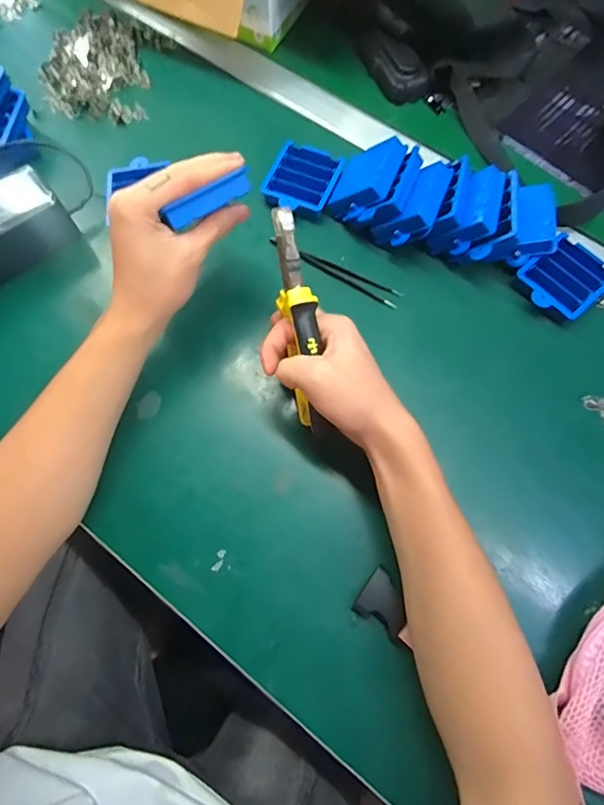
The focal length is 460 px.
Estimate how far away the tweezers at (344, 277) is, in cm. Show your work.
Edges: (300, 251), (400, 297)
Real size parallel to the image plane ≈ 10.1 cm
Size in the image = √((400 − 300)² + (297 − 251)²) = 110 px
Distance = focal length × real size ÷ size in the image = 460 × 10.1 ÷ 110 = 42.2 cm
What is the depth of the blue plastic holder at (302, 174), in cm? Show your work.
Edges: (319, 149), (291, 210)
Real size parallel to the image plane ≈ 6.7 cm
Size in the image = √((319 − 291)² + (210 − 149)²) = 67 px
Distance = focal length × real size ÷ size in the image = 460 × 6.7 ÷ 67 = 46.0 cm
